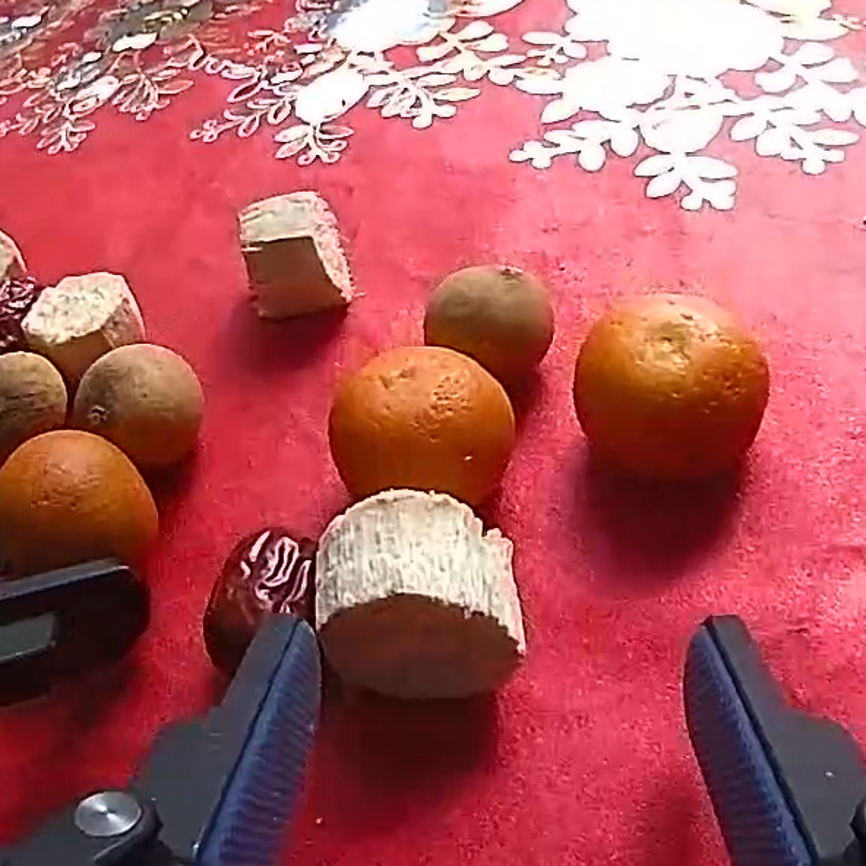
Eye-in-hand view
If two balls were rolled at equal speed straight from the camera, one to the pale cut chunk at pixel column 417, row 597 and one to the tan chunk at pixel column 296, row 261, which object would be hit first, the pale cut chunk at pixel column 417, row 597 or the tan chunk at pixel column 296, row 261? -> The pale cut chunk.
Swinging the camera left or right: which one points it more at the red date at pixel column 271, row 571? -> Left.
From the camera's viewpoint, should the pale cut chunk at pixel column 417, row 597 be moved left or right to close the sideways gap to the red date? -> Left.
Moving the tan chunk at pixel column 296, row 261 away from the photo's centre by pulling: which side is the puller on, right or left? -> Left.
Which way should the tan chunk at pixel column 296, row 261 be pushed to move it toward the middle of the photo, right or left? -> Right.
In pixel coordinates with the origin at the top-left and y increasing downward, which has the smaller y value: the red date or the tan chunk at pixel column 296, row 261? -> The tan chunk.
